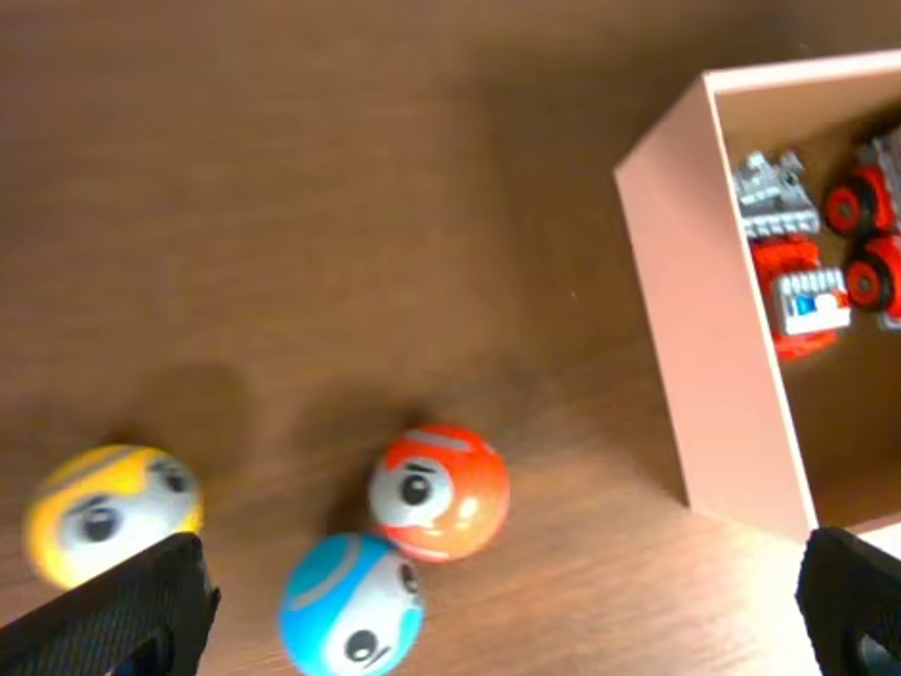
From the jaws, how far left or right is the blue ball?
From here, 6.1 cm to the left.
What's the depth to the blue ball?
Looks like 23.5 cm.
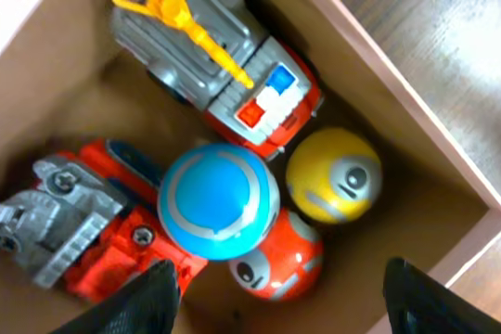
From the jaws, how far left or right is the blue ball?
From here, 2.8 cm to the left.
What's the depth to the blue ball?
Looks like 13.2 cm.
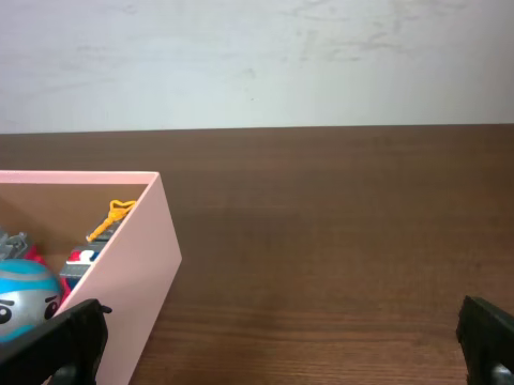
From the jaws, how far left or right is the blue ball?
From here, 17.5 cm to the left.
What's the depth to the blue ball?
Looks like 22.8 cm.
